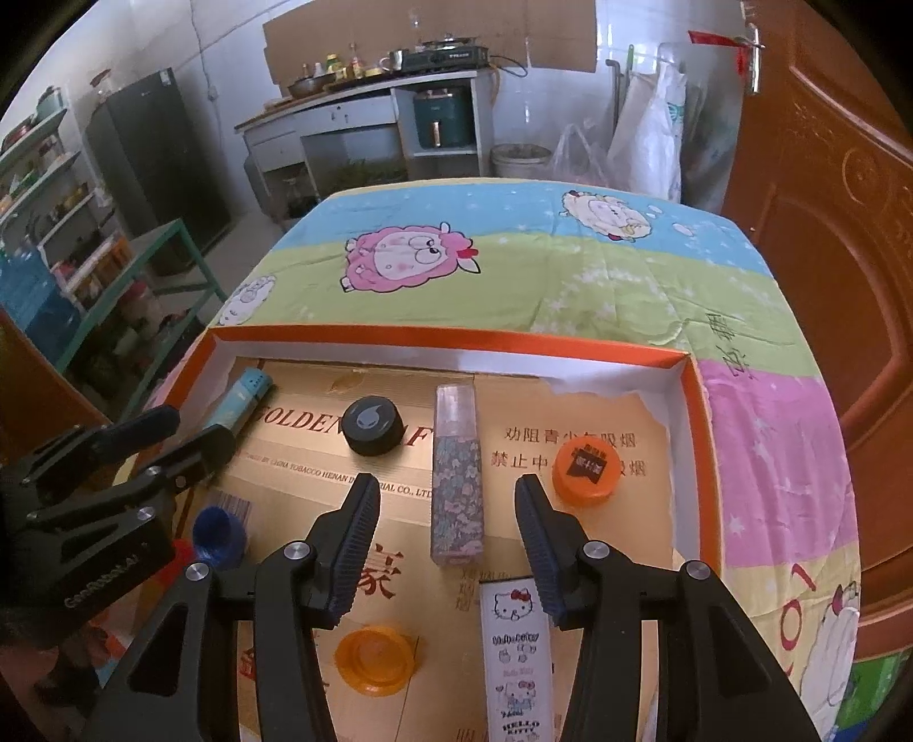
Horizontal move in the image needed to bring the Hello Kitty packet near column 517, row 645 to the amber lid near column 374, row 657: left.
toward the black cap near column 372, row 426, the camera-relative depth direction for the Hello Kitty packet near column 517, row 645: farther
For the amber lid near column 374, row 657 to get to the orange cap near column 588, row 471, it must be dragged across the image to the right.
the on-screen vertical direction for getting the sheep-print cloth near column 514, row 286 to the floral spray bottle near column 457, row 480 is down
